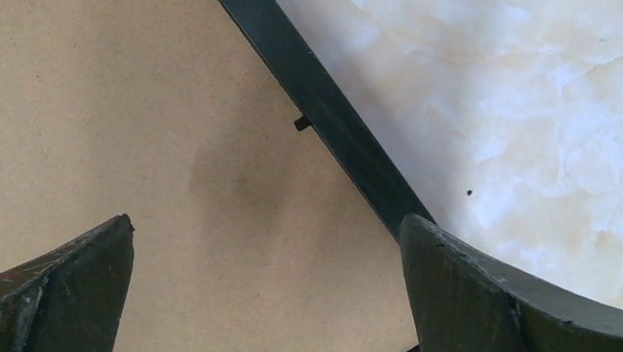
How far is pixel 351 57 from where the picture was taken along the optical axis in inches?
7.00

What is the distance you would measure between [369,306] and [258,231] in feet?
0.180

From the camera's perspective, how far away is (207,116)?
0.590 ft

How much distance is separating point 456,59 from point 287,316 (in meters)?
0.122

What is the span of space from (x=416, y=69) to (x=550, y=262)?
9.2 cm

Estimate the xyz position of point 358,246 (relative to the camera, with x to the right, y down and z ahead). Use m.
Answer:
(0.018, 0.028, 0.191)

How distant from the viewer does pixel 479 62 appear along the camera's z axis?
176 millimetres

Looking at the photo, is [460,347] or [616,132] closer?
[460,347]

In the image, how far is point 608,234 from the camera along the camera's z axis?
18.8 cm

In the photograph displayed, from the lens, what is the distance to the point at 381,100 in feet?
0.593

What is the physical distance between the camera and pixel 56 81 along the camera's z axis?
0.592 feet

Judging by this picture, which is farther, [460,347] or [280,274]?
[280,274]

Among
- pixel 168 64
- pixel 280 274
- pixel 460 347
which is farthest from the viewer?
pixel 280 274

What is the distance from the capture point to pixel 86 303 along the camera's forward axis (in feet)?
0.355

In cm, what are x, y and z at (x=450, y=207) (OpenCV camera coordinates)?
(5.3, 1.2, 18.9)

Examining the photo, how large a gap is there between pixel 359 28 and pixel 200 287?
123 millimetres

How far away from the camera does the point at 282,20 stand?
0.165m

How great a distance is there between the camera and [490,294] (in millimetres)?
91

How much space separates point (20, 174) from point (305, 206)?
0.121 m

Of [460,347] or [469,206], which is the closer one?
[460,347]

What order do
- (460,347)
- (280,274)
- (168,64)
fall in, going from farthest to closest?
1. (280,274)
2. (168,64)
3. (460,347)

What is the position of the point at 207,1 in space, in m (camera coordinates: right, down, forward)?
(-0.038, -0.063, 0.169)

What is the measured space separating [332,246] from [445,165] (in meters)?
0.054
